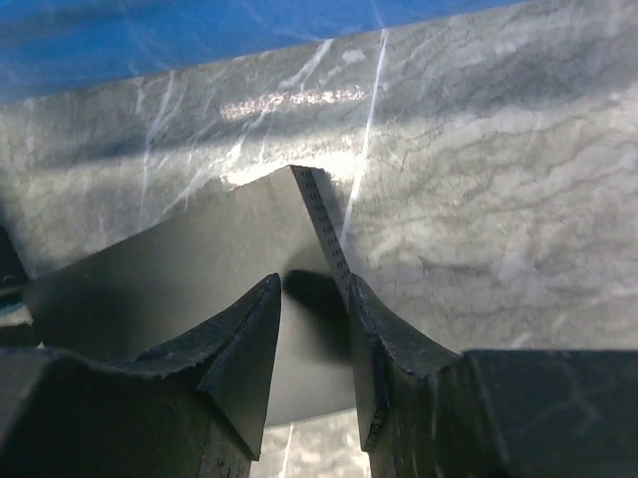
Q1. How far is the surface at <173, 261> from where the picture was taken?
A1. Depth: 0.169 m.

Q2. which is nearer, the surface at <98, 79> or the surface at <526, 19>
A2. The surface at <526, 19> is closer.

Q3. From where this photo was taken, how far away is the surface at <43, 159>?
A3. 0.213 m from the camera.

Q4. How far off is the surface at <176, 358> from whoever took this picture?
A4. Its depth is about 0.073 m.

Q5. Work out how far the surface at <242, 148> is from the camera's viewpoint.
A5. The camera is 0.180 m from the surface at <242, 148>.

